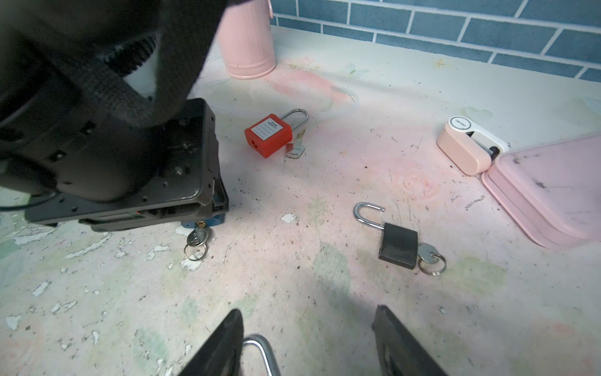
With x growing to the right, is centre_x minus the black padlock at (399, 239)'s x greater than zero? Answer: no
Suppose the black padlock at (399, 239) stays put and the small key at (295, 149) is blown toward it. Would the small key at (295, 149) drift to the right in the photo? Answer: yes
